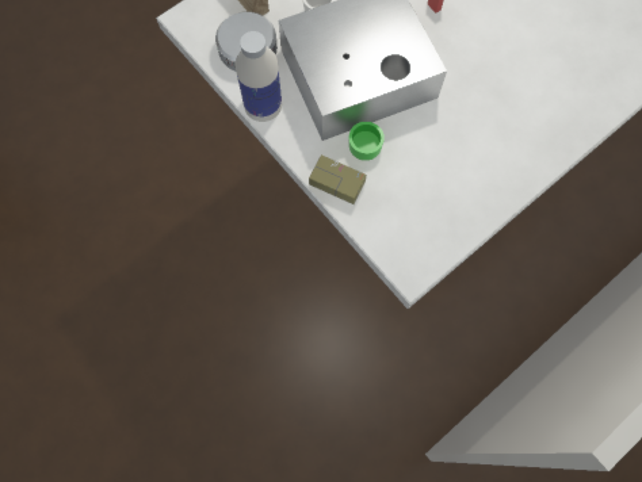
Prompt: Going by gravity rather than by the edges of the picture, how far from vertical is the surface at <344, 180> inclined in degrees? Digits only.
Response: 90

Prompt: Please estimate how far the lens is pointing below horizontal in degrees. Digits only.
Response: 73

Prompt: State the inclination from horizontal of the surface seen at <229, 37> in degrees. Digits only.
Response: 0

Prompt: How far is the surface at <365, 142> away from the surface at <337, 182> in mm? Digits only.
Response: 76

